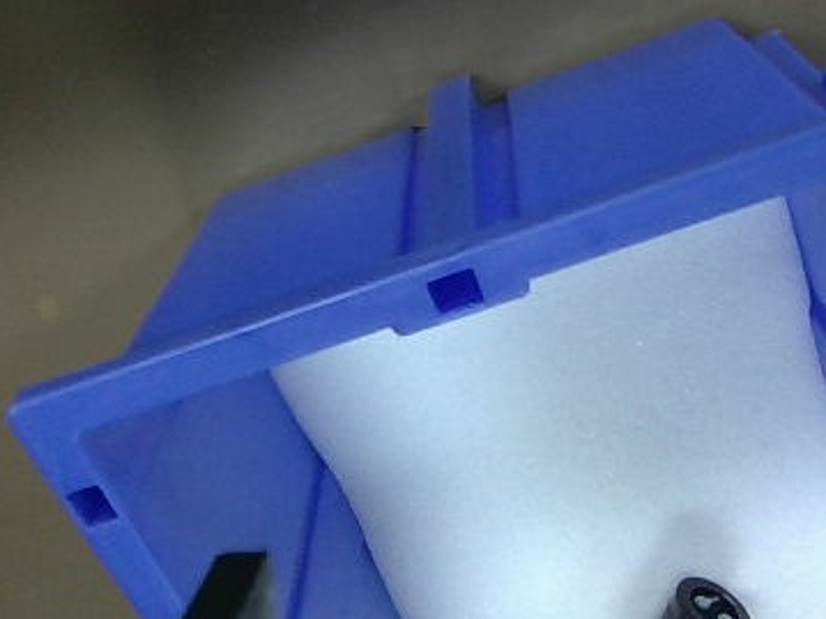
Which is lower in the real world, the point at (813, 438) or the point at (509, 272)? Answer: The point at (813, 438) is lower.
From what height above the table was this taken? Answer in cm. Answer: It's 33.4 centimetres up.
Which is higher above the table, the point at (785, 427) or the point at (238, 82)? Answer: The point at (785, 427) is higher.
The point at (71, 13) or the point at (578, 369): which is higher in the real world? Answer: It's the point at (578, 369).
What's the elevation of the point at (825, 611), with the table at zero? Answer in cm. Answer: It's 2.8 centimetres up.
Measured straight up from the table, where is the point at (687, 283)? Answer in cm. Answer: It's 3.1 centimetres up.
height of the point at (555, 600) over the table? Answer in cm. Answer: It's 2.9 centimetres up.
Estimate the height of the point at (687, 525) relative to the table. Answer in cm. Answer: Its height is 2.9 centimetres.
